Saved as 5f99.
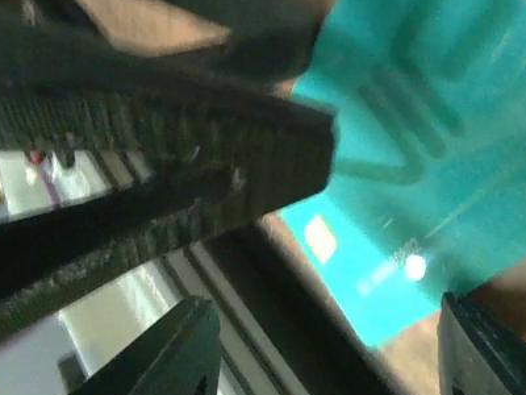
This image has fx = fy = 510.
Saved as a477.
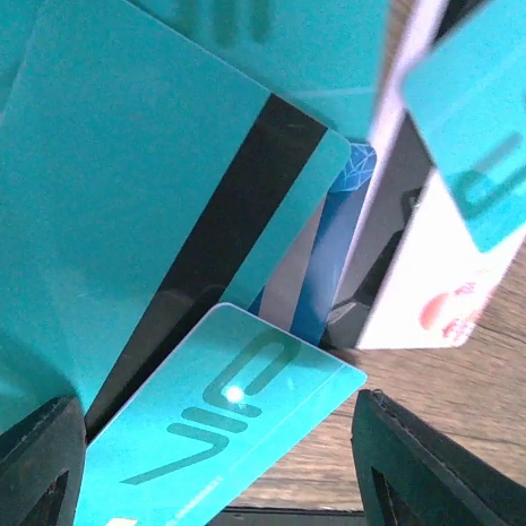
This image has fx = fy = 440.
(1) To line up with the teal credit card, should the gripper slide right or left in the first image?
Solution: right
